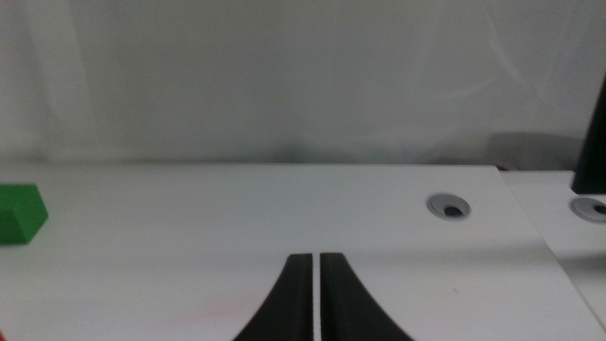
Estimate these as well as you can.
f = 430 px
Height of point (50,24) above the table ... 0.204m
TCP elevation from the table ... 0.267m
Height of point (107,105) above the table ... 0.093m
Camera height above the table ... 0.359m
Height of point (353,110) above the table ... 0.077m
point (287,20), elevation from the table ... 0.210m
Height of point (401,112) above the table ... 0.071m
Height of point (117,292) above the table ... 0.000m
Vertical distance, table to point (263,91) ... 0.111m
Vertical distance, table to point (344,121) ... 0.058m
